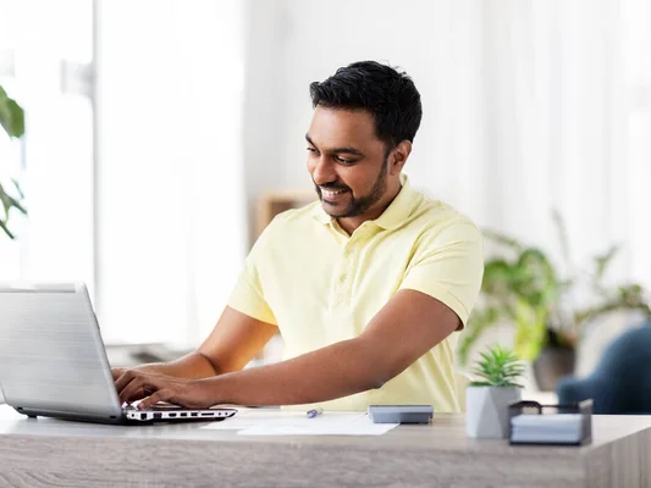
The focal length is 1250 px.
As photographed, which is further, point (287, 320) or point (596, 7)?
point (596, 7)

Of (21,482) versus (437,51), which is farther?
(437,51)

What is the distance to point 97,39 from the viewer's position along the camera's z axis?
5467 millimetres

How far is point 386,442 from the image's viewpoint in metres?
1.71

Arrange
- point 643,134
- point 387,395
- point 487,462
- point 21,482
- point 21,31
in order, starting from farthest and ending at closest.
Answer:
1. point 643,134
2. point 21,31
3. point 387,395
4. point 21,482
5. point 487,462

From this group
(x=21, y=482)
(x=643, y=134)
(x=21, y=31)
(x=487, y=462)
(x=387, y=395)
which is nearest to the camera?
(x=487, y=462)

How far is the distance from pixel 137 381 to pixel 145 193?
3.59 m

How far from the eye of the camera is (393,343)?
2193mm

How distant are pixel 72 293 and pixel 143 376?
8.2 inches

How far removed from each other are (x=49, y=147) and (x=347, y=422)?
10.8ft

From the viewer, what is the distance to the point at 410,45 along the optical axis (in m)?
6.62

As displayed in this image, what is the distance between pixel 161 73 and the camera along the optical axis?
5672 millimetres

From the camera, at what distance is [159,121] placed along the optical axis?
564 centimetres

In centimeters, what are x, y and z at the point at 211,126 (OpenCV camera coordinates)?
(-55, -57, 601)

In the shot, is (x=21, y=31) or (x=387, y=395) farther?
(x=21, y=31)

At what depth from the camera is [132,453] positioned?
183 centimetres

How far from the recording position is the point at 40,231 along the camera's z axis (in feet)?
15.9

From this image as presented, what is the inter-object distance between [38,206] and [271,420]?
2.98 metres

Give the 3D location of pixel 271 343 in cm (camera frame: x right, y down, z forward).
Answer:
(-27, 50, 626)

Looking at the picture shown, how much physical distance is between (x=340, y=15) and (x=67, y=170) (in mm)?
2193

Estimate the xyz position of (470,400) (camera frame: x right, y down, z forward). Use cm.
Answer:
(20, 22, 174)

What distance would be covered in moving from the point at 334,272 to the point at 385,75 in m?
0.41

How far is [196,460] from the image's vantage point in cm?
179
